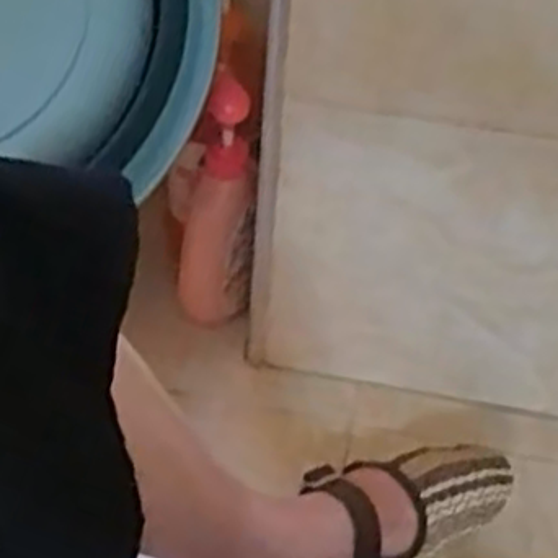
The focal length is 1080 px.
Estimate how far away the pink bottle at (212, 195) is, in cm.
90.6
